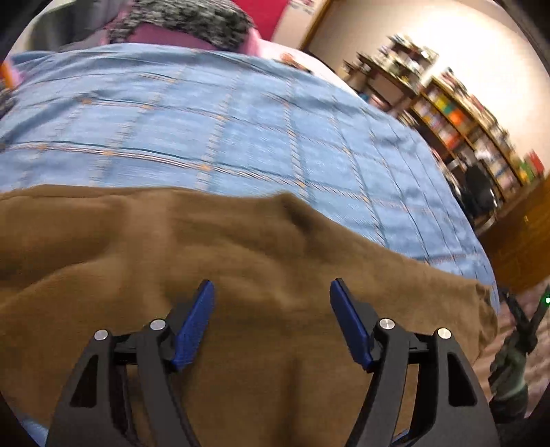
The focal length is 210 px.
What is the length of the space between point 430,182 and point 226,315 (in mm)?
730

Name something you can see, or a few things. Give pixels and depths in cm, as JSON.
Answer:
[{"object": "blue checked bedspread", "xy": [223, 117], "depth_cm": 32.2}, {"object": "brown pants", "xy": [241, 261], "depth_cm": 16.8}]

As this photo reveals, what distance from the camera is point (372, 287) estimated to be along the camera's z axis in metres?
0.194

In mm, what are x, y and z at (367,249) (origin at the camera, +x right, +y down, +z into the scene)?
(108, 25, 228)

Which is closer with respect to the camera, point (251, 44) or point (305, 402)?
point (305, 402)

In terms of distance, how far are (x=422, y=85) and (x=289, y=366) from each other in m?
3.132

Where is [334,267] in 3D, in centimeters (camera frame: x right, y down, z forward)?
(5.9, 3.9, 19.8)

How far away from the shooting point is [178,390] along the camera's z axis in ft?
0.323

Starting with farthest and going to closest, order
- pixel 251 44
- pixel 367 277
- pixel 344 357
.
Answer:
pixel 251 44, pixel 367 277, pixel 344 357

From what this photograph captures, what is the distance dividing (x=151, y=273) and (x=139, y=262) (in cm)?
1.2

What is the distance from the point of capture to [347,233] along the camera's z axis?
0.743ft

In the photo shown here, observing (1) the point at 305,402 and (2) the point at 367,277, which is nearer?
(1) the point at 305,402

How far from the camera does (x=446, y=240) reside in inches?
16.31

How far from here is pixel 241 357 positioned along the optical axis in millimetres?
130

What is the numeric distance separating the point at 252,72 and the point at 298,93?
0.133 meters

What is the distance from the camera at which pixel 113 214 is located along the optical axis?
137 mm

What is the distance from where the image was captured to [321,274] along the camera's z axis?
0.189m

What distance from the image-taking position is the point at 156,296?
0.122m
